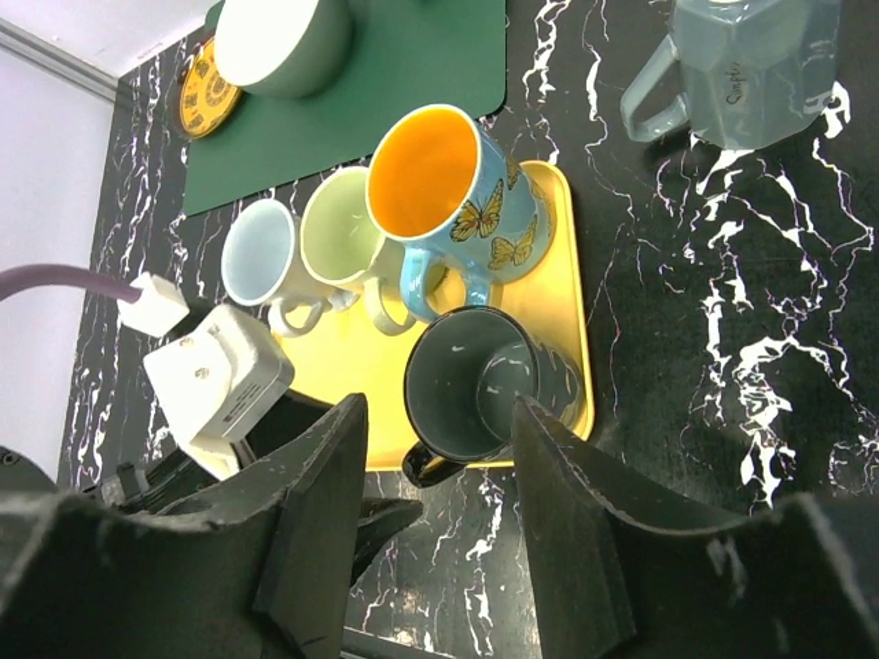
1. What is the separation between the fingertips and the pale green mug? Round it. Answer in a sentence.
Distance from the claw tips to the pale green mug is estimated at 31 cm.
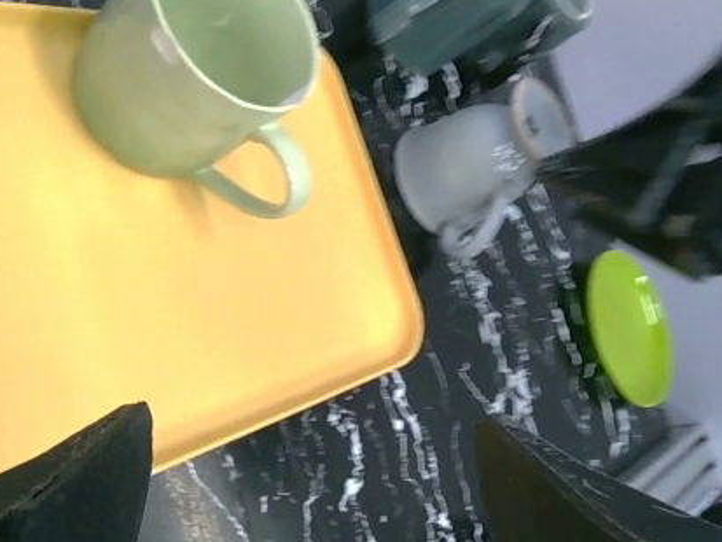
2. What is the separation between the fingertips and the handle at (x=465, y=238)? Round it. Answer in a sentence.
Distance from the claw tips to the handle at (x=465, y=238) is estimated at 36 cm.
